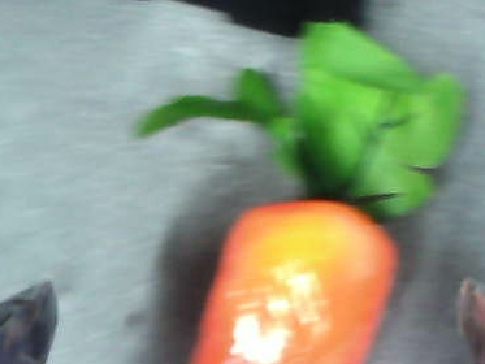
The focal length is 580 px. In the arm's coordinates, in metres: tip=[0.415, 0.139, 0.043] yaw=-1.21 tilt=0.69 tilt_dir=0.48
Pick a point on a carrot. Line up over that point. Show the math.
Carrot: at (286, 315)
Where the gripper would land: (261, 297)
Gap right in the image ≈ 0.006 m
Gap up in the image ≈ -0.004 m
Image right, in the arm's axes = (cos(yaw), sin(yaw)) = (cos(-1.21), sin(-1.21)) = (0.353, -0.936)
Image up, in the arm's axes = (-sin(yaw), cos(yaw)) = (0.936, 0.353)
Move = gap right × image right + gap up × image up = 0.006 × (0.353, -0.936) + (-0.004) × (0.936, 0.353) = (-0.002, -0.007) m
Target = tip + move = (0.415, 0.139) + (-0.002, -0.007) = (0.413, 0.132) m
Length of the move = √((-0.002)² + (-0.007)²) = 0.007 m
Lined up before moving (within 0.02 m)? 0.007 < 0.02, so yes
